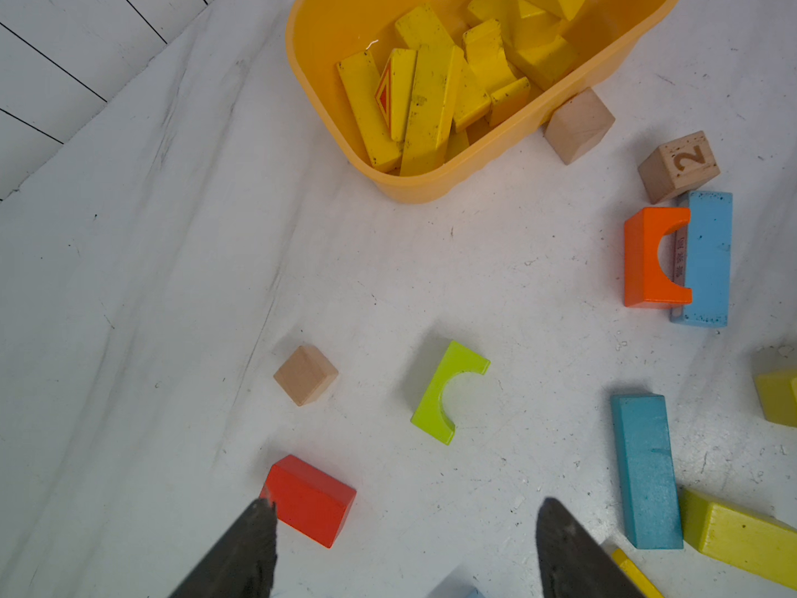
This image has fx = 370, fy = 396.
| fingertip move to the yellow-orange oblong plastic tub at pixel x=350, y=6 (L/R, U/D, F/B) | left by 3.4 centimetres, up by 14.9 centimetres, forward by 28.1 centimetres |
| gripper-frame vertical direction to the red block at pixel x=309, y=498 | down |
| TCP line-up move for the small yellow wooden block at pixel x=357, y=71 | left by 2.9 centimetres, up by 10.9 centimetres |
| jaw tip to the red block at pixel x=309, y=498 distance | 18.2 centimetres |
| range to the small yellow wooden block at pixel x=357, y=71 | 29.2 centimetres |
